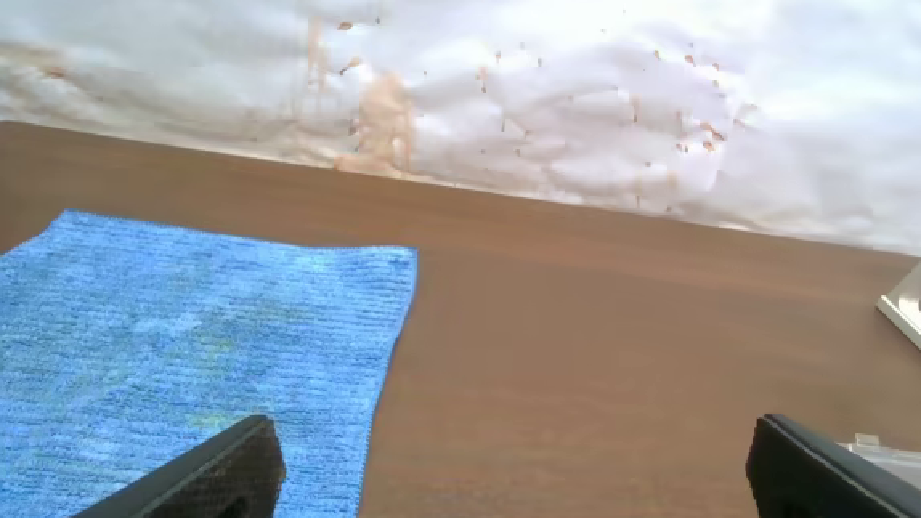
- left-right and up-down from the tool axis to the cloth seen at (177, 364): left 21.1 cm; down 12.8 cm
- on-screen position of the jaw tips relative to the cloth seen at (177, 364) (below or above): below
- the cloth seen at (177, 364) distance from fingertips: 29.9 cm
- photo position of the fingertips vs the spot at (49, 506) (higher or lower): higher
